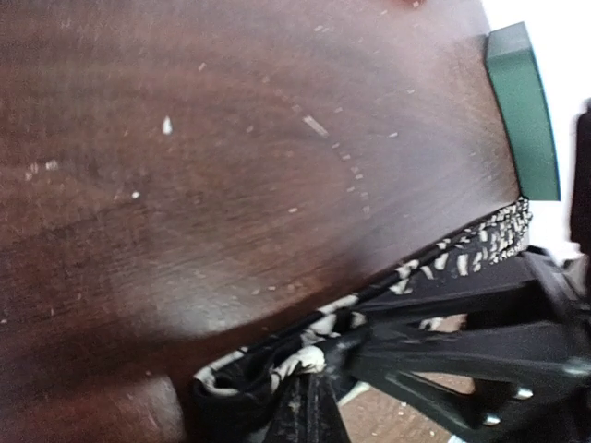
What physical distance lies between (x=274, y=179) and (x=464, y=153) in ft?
0.713

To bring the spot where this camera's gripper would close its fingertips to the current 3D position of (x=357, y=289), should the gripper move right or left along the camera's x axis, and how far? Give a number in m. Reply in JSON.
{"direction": "right", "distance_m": 0.023}

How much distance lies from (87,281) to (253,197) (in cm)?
5.7

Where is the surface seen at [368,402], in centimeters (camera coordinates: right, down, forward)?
(3.3, 8.9, 14.1)

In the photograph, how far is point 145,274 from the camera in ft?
0.244

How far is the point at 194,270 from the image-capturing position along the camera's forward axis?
0.084 m

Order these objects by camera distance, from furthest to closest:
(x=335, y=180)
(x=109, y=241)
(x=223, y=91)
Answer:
(x=335, y=180)
(x=223, y=91)
(x=109, y=241)

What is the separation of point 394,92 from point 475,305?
0.408 feet

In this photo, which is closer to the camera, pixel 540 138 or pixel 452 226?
pixel 452 226

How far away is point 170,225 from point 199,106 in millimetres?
37

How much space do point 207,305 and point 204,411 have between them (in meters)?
0.032

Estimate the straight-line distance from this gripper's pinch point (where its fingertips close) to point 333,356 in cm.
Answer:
1.4

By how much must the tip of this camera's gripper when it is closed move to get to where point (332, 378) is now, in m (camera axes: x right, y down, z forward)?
(0.009, 0.002, 0.010)

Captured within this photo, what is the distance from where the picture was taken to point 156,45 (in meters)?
0.074

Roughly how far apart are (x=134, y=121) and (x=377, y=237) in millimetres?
114

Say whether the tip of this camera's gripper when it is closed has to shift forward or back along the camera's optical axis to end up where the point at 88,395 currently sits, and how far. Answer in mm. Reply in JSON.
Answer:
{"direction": "back", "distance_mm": 34}

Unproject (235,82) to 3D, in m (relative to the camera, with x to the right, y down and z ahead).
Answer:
(-0.023, -0.049, 0.094)

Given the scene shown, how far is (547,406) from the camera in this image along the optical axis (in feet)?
0.250

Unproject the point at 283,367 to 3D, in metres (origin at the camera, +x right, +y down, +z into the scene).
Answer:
(-0.006, 0.042, 0.088)

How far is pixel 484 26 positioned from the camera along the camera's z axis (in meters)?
0.462

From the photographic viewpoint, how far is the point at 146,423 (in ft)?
0.229

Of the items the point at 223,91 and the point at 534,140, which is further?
the point at 534,140

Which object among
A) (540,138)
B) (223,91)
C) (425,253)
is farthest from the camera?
(540,138)

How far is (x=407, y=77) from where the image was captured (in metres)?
0.179

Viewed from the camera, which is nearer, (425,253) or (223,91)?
(223,91)

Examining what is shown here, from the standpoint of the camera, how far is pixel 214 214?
0.293 ft

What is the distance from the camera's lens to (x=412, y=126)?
0.177m
